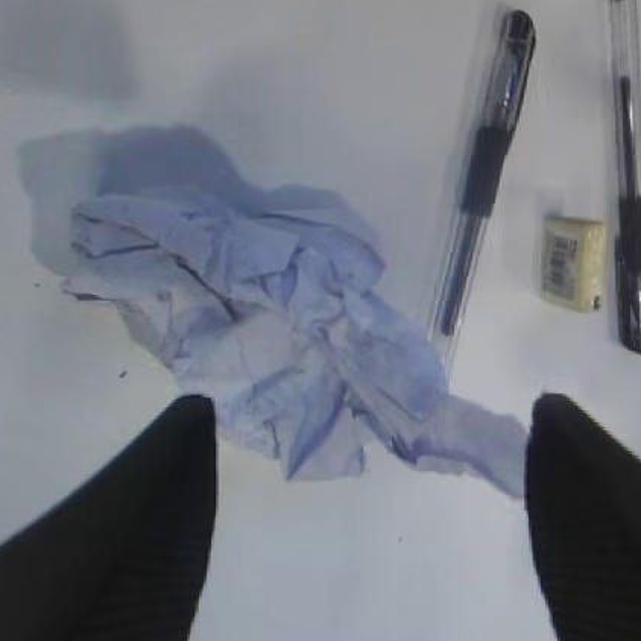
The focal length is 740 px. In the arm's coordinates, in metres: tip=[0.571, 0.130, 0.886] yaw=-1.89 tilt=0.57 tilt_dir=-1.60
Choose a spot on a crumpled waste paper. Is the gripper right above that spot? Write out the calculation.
Crumpled waste paper: at (255, 306)
Going straight down, the gripper lands at: (206, 318)
Offset right in the picture ~ 0.012 m
Offset up in the picture ~ 0.003 m
Picture right, in the arm's axes = (cos(yaw), sin(yaw)) = (cos(-1.89), sin(-1.89)) = (-0.314, -0.949)
Picture up, in the arm's axes = (-sin(yaw), cos(yaw)) = (0.949, -0.314)
Move = offset right * picture right + offset up * picture up = 0.012 * (-0.314, -0.949) + 0.003 * (0.949, -0.314) = (-0.001, -0.012) m
Goal = tip + move = (0.571, 0.130) + (-0.001, -0.012) = (0.570, 0.118) m
Distance to move = sqrt((-0.001)**2 + (-0.012)**2) = 0.012 m
Lined up (within 0.02 m)? 0.012 < 0.02, so yes
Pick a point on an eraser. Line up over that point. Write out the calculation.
Eraser: at (571, 262)
Going straight down, the gripper lands at: (206, 318)
Offset right in the picture ~ 0.140 m
Offset up in the picture ~ -0.003 m
Picture right, in the arm's axes = (cos(yaw), sin(yaw)) = (cos(-1.89), sin(-1.89)) = (-0.314, -0.949)
Picture up, in the arm's axes = (-sin(yaw), cos(yaw)) = (0.949, -0.314)
Move = offset right * picture right + offset up * picture up = 0.140 * (-0.314, -0.949) + (-0.003) * (0.949, -0.314) = (-0.047, -0.132) m
Goal = tip + move = (0.571, 0.130) + (-0.047, -0.132) = (0.524, -0.002) m
Distance to move = sqrt((-0.047)**2 + (-0.132)**2) = 0.140 m
Already lined up (within 0.02 m)? 0.140 >= 0.02, so no
